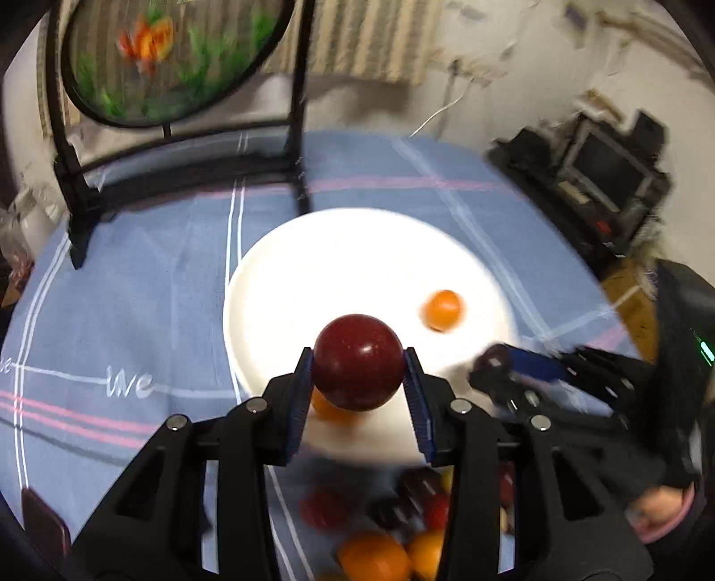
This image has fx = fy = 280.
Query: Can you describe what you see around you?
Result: I see a table covered with a blue cloth, with a round white plate in the middle and a pile of fruit at the near edge. My gripper is holding a dark red round object over the plate, and another black gripper is on the right. Behind them are a round decorative screen in a black frame and some dark electronic equipment.
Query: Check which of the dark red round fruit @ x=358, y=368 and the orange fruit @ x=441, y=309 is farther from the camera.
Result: orange fruit
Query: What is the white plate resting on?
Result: The white plate is resting on the blue cloth that covers the table.
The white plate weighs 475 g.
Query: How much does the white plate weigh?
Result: It weighs 475 g.
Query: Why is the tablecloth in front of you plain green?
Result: It isn't green or plain; it's blue with white and pink lines.
